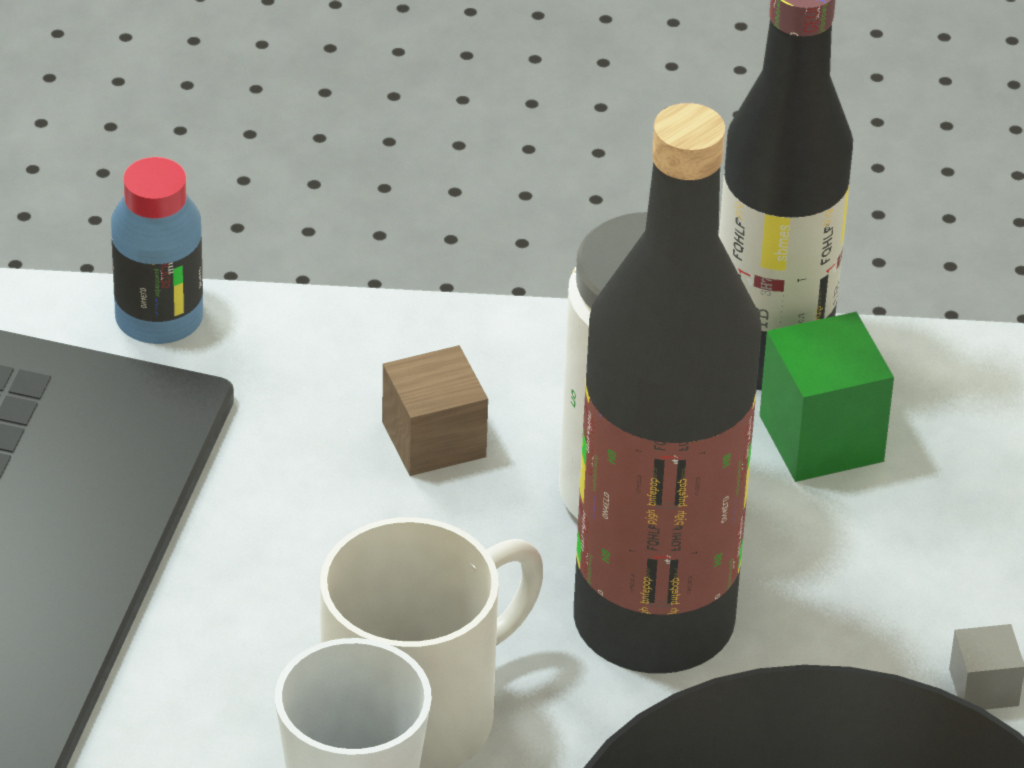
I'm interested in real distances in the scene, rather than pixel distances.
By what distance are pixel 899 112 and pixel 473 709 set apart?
1568mm

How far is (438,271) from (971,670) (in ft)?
4.47

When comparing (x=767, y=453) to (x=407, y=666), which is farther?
(x=767, y=453)

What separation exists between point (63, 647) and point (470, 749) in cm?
19.4

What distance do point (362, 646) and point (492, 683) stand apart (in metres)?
0.10

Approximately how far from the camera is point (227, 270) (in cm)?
347.2

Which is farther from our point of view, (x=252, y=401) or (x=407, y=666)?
(x=252, y=401)

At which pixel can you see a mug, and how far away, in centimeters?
(437, 606), 216.6 centimeters

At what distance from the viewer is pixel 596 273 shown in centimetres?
215.7

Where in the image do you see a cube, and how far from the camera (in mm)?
[987, 666], 2160 mm

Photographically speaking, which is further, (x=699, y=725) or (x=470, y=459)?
(x=470, y=459)

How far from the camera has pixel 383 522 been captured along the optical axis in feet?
6.99

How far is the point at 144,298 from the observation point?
2.31m

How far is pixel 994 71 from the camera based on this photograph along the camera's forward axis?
144.04 inches

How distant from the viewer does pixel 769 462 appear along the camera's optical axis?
228.9 cm

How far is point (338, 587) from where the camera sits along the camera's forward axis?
6.999 ft

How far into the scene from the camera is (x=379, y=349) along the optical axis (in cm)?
233.8

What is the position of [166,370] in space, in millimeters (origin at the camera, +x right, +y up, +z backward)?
(-168, 7, -2306)

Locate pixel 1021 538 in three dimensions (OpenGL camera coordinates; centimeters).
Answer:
(24.2, -7.4, -225.7)
